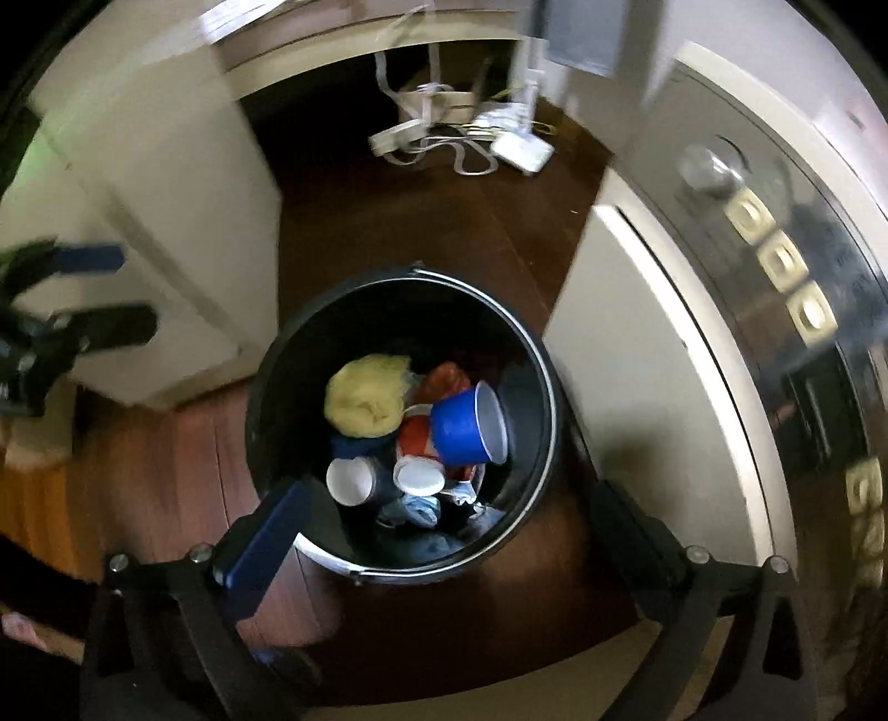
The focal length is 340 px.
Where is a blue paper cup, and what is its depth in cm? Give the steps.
Pixel: (464, 427)
Opposite edges: (464, 391), (473, 465)
Apparent span = sqrt((473 - 464)**2 + (465 - 391)**2) = 75 px
Actual span ~ 6.7 cm
Distance = focal length * actual span / apparent span = 340 * 6.7 / 75 = 30.4 cm
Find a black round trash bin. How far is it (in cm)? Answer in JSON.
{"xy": [533, 355], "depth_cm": 24.1}
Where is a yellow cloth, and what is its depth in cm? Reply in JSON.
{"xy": [367, 401], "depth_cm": 32.9}
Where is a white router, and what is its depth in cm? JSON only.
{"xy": [524, 152], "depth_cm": 63.8}
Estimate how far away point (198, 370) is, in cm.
41.2
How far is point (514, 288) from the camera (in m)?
0.553
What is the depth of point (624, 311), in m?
0.248
